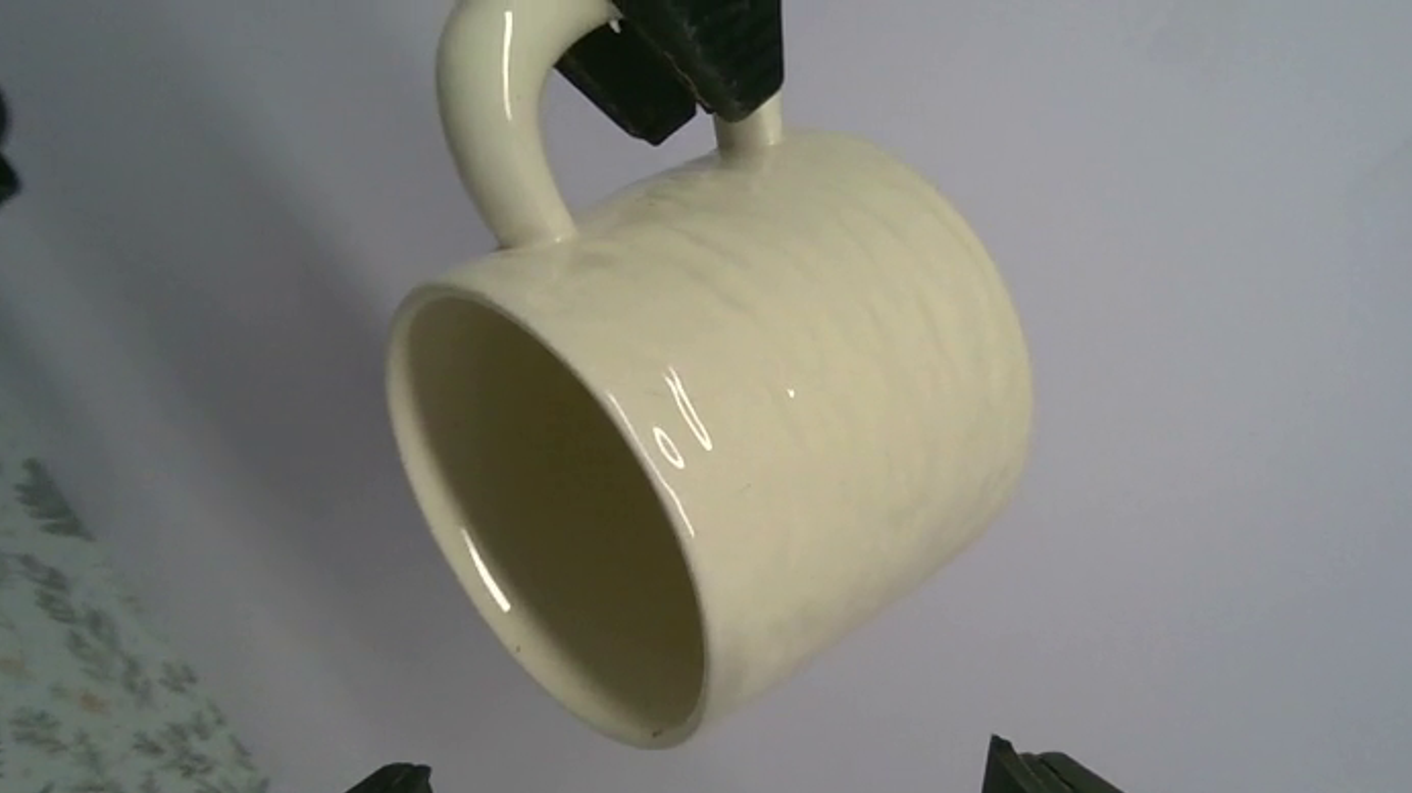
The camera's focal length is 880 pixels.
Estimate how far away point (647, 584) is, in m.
0.188
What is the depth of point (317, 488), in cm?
50.2
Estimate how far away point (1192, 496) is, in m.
0.452
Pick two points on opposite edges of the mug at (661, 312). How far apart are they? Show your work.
Real span: about 11.0 cm
Edges: (414, 490), (883, 153)
Span in pixels = sqrt((883 - 414)^2 + (490 - 153)^2) = 578 px
